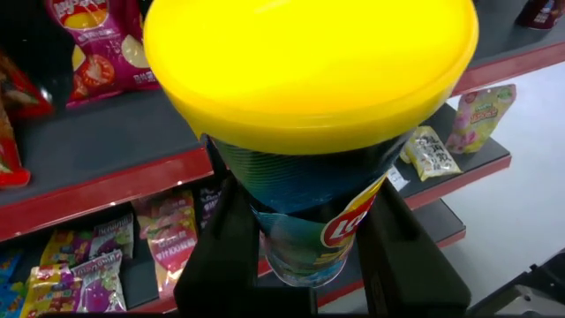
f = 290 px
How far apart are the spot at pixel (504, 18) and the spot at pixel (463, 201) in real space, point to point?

41.2 in

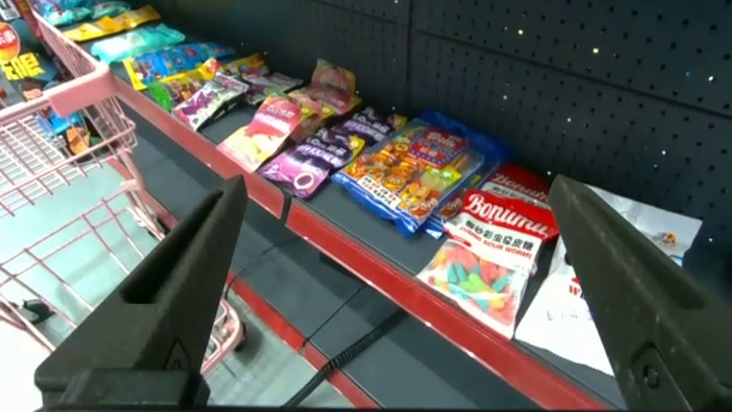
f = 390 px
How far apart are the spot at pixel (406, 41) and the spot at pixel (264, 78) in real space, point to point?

14.7 in

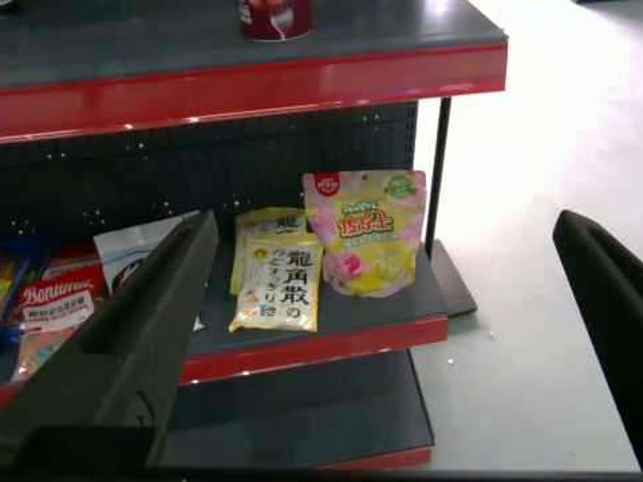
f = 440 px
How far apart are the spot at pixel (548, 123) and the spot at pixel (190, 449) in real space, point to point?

75.4 in

